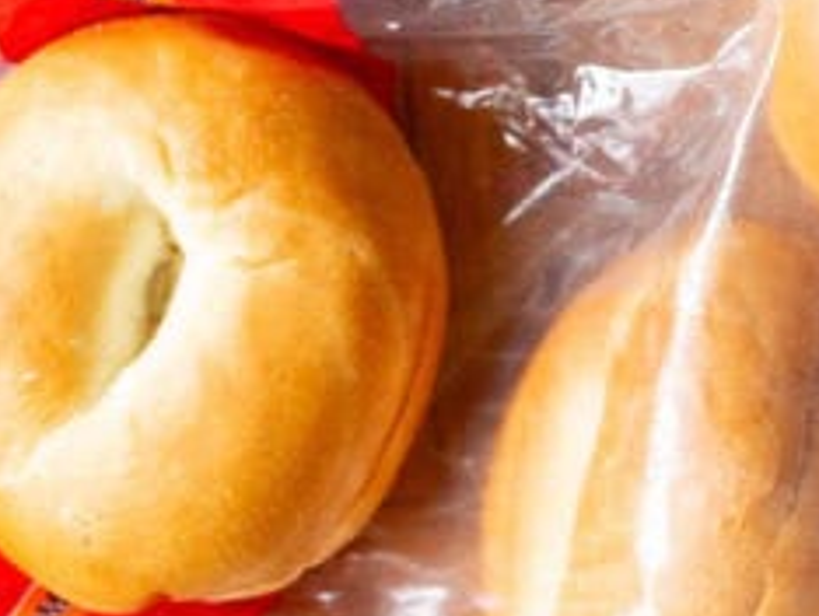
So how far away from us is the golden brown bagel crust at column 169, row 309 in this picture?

21.2 inches.

